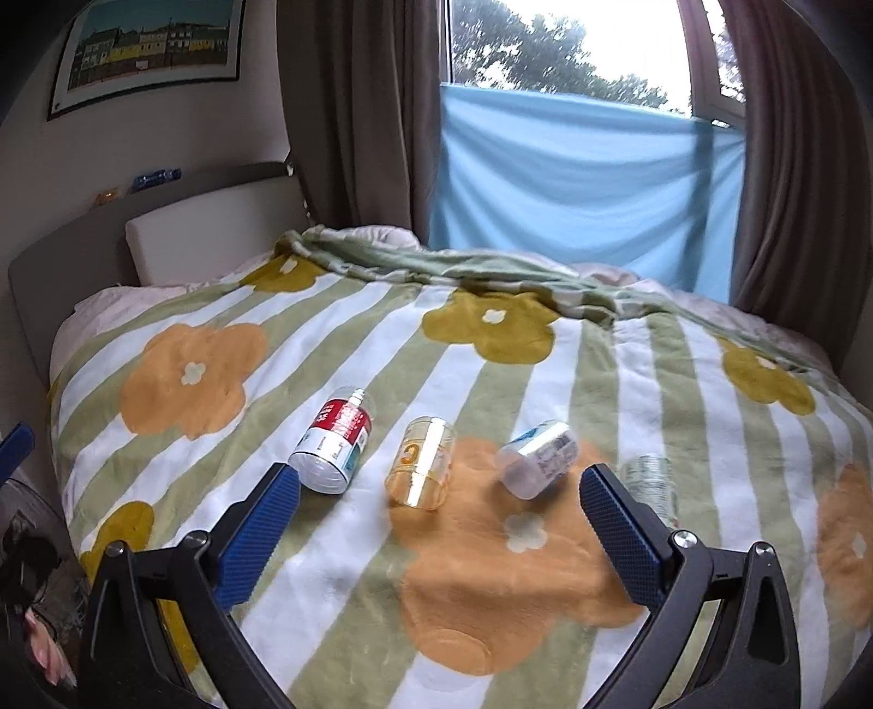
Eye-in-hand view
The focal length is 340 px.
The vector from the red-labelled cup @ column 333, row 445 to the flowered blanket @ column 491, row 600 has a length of 0.21 m.
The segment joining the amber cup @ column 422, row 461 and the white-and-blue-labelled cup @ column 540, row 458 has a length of 0.12 m.
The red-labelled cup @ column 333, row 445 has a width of 0.06 m.
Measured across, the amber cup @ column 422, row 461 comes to 0.06 m.
